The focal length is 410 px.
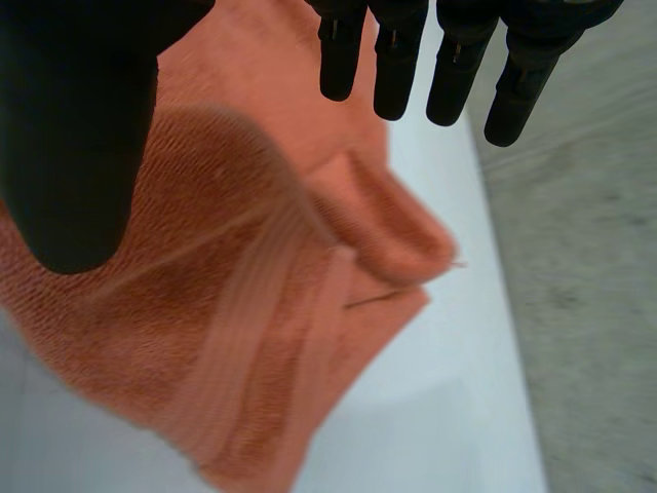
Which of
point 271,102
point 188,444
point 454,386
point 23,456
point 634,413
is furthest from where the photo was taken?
point 634,413

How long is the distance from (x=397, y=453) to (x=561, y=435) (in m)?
0.331

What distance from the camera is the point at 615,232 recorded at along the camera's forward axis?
19.21 inches

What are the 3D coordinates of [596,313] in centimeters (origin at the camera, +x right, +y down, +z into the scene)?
(33.3, 8.7, 49.1)

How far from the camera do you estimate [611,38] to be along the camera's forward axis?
517mm

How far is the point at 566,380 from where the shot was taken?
0.504m

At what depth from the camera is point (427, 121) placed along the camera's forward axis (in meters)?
0.499

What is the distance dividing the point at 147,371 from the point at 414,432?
223 millimetres

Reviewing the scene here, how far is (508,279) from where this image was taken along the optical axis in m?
0.568

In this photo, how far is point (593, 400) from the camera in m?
0.481

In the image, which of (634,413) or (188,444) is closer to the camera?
(188,444)

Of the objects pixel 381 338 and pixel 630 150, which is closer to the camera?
pixel 381 338

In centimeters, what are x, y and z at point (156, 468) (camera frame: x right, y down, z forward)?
(-7.2, 9.7, 17.1)

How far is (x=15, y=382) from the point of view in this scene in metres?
0.144

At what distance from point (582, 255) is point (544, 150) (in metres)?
0.153

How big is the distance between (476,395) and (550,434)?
0.608ft

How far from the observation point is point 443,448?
339 millimetres

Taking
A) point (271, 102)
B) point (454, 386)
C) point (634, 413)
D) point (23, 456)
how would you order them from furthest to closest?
point (634, 413), point (454, 386), point (271, 102), point (23, 456)

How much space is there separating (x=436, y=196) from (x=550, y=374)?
281 millimetres

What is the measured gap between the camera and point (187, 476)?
0.591 feet

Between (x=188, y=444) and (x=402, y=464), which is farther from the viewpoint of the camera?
(x=402, y=464)

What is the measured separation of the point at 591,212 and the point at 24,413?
585mm

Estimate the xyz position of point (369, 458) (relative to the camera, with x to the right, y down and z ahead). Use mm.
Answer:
(29, 144, 268)
